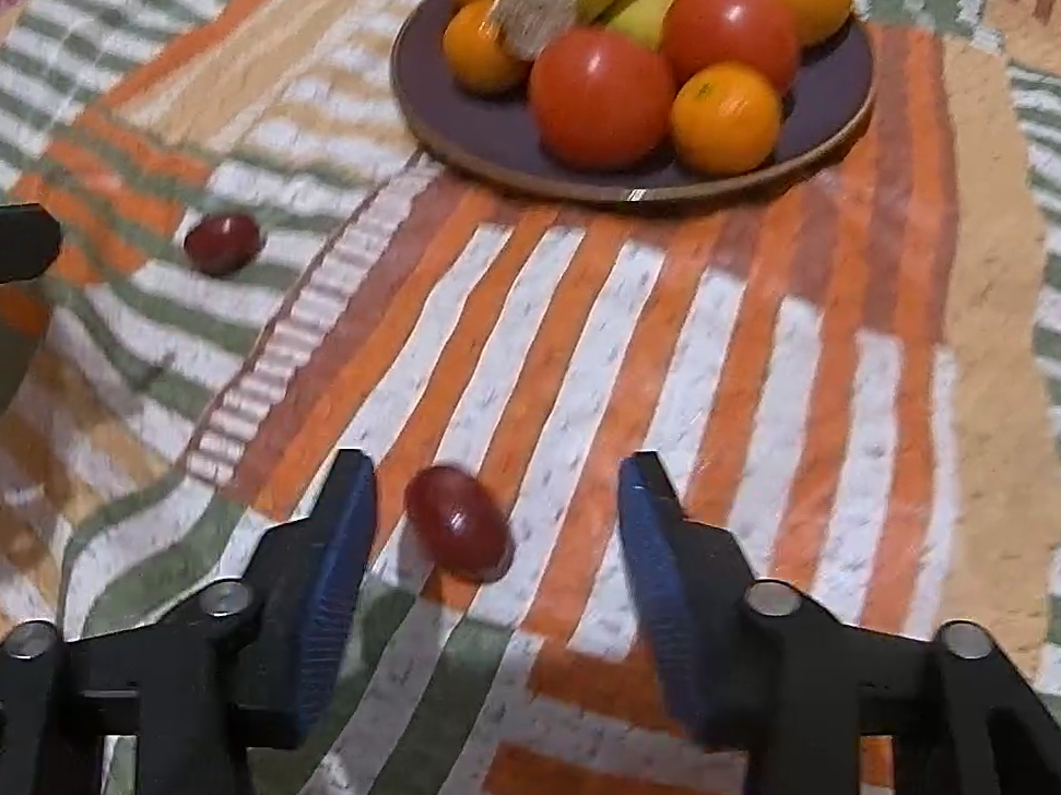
Is it false or true that the small orange at [727, 118] lies on the side of the small dark red fruit at [466, 532] opposite the right?
False.
Nudge the small orange at [727, 118] a little leftward in the picture: are the small dark red fruit at [466, 532] and the small orange at [727, 118] then further apart or closer together?
Closer together.
